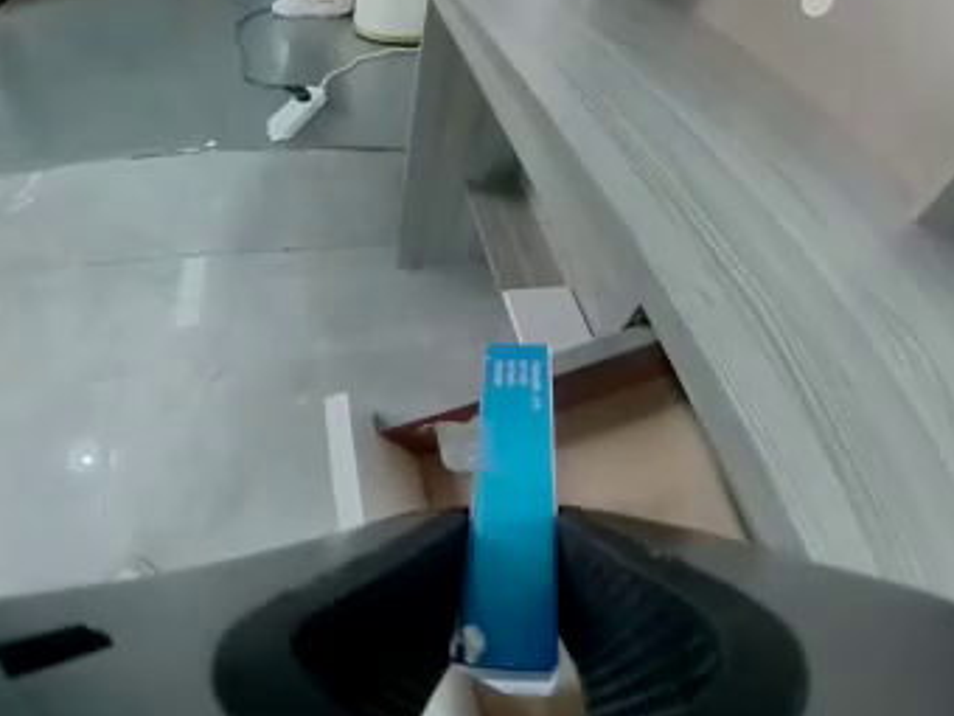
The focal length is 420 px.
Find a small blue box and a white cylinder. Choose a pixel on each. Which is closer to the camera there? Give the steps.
Small blue box: at (509, 585), depth ≈ 9.3 cm
White cylinder: at (391, 7), depth ≈ 109.9 cm
Comparison: 9.3 < 109.9
Answer: small blue box
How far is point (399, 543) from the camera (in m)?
0.080
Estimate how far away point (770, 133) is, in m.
0.243
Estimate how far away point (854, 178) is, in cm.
25.1
